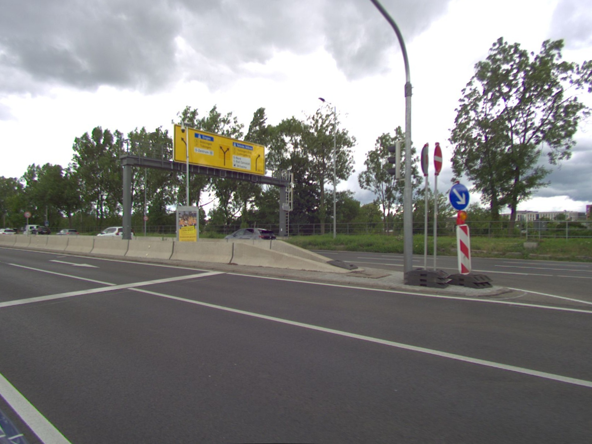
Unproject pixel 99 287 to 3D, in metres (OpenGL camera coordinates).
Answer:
(-5.59, -1.82, -10.23)

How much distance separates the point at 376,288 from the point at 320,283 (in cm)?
155

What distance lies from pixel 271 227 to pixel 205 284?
33.9 m

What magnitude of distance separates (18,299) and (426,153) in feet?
33.2

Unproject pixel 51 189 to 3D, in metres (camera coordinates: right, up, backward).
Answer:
(-41.57, 5.41, -60.89)

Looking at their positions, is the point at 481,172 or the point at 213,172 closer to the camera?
the point at 213,172

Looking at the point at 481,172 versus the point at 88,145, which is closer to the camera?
the point at 481,172

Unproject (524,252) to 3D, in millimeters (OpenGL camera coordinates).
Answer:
(12883, -1651, -21555)

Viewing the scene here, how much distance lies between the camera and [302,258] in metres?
12.5

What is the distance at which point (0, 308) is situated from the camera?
7707 mm

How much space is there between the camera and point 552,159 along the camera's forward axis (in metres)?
30.6

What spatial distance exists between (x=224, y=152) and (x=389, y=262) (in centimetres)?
1576

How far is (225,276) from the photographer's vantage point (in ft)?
37.9

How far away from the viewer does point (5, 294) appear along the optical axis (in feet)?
31.2

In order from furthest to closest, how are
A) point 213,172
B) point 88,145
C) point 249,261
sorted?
1. point 88,145
2. point 213,172
3. point 249,261

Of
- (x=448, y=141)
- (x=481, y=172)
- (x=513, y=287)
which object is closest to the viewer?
(x=513, y=287)

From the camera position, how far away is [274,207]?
4458 centimetres

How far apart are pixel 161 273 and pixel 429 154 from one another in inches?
393

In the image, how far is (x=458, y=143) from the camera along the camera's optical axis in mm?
30149

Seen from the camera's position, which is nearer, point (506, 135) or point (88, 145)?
point (506, 135)

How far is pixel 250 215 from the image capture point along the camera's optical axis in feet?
151

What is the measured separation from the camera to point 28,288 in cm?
1046

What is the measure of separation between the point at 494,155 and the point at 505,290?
24.9 metres
